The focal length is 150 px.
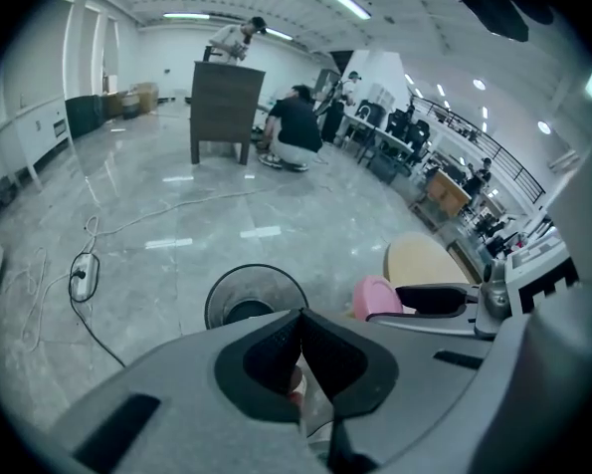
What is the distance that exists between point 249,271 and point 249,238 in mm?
376

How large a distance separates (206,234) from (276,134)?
3.029 feet

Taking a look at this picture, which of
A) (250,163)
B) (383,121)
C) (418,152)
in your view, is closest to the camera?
(250,163)

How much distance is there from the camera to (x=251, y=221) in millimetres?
807

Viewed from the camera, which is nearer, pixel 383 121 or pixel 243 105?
pixel 243 105

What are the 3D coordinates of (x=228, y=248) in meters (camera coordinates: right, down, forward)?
(-0.311, 0.053, 0.657)

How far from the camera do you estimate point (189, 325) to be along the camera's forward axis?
414 millimetres

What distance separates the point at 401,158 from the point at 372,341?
3170mm

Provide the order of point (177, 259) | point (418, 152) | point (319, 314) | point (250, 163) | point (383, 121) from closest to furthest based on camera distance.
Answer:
1. point (319, 314)
2. point (177, 259)
3. point (250, 163)
4. point (418, 152)
5. point (383, 121)

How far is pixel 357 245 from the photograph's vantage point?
3.208 feet

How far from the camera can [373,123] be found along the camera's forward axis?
106.26 inches

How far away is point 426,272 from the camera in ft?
0.915

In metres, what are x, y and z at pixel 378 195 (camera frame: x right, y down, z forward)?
(1.092, -0.545, 1.809)

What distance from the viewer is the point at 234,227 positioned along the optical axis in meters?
0.742

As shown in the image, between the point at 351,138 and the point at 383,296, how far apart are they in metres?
3.652

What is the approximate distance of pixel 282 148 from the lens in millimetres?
1074

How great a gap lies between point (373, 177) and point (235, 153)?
86.62 inches

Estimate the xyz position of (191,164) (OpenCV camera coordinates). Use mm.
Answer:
(-814, -561, 967)

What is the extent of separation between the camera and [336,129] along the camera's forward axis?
2.829m

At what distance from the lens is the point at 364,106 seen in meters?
2.381

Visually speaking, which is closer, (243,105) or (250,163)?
(243,105)

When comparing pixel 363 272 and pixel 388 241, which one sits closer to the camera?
pixel 363 272

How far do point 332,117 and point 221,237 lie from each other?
333.0 centimetres
